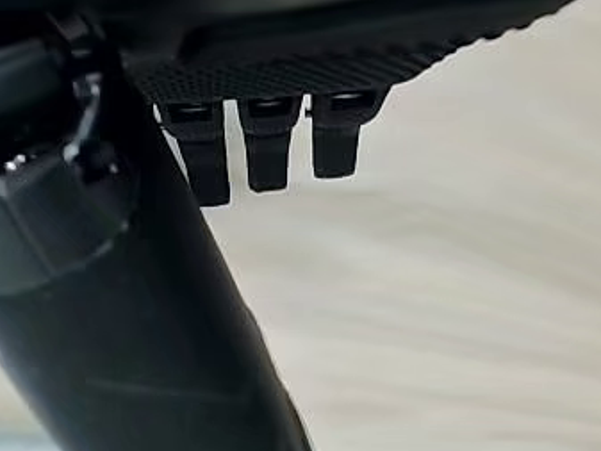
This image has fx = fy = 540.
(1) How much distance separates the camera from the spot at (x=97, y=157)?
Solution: 5.2 cm from the camera.
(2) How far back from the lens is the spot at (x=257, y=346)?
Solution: The camera is 7.3 cm from the spot at (x=257, y=346).
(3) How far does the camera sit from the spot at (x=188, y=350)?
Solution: Close to 6.3 cm.
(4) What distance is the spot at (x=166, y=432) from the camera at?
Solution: It's roughly 6.5 cm from the lens.
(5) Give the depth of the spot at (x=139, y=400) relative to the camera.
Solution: Around 6.2 cm.
